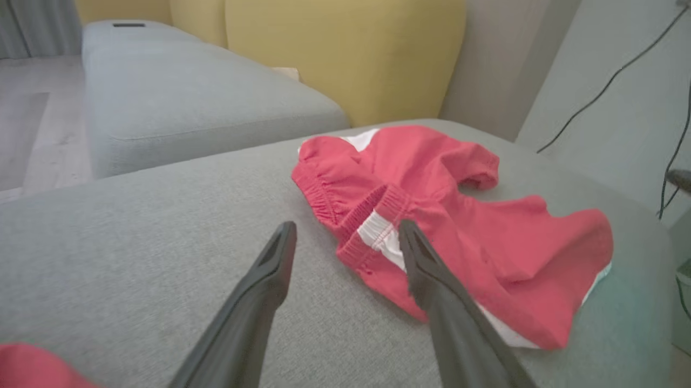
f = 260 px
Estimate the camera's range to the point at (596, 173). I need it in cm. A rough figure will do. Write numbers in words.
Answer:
eighty-three centimetres
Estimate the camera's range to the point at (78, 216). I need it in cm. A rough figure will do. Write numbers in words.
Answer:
twenty-two centimetres
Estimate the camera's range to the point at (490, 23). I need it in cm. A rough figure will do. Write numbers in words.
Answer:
seventy-one centimetres
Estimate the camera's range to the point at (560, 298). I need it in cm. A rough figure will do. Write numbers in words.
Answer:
twenty centimetres
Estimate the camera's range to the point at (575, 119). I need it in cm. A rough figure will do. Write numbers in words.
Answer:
eighty-four centimetres
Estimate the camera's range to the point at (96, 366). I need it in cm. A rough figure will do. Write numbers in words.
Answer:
thirteen centimetres
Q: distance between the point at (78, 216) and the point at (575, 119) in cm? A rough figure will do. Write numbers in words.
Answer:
one hundred twenty centimetres
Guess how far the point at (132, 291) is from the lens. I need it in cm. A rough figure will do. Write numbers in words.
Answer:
seventeen centimetres
